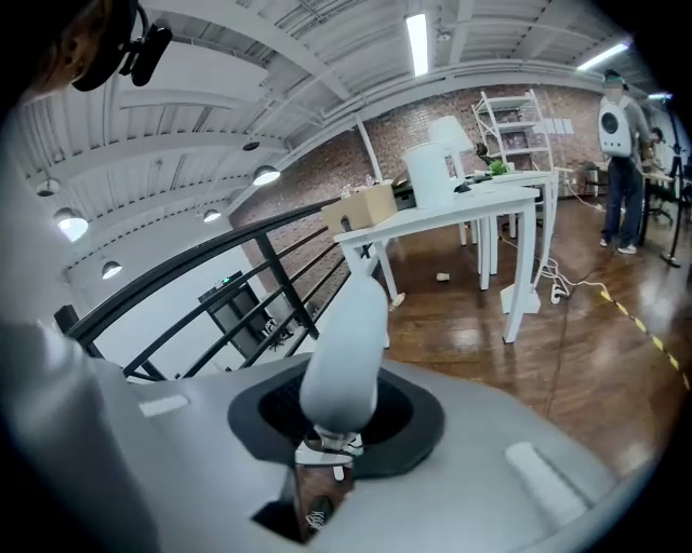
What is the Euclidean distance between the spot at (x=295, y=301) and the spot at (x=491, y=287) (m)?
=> About 1.445 metres
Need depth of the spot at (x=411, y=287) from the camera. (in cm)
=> About 144.4 centimetres
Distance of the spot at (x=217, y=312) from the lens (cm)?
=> About 476.8 centimetres
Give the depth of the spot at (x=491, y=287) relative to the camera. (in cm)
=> About 99.3 centimetres
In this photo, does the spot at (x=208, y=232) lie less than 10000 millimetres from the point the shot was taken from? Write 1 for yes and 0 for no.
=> 1
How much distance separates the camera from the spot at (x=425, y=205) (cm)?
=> About 54.8 centimetres
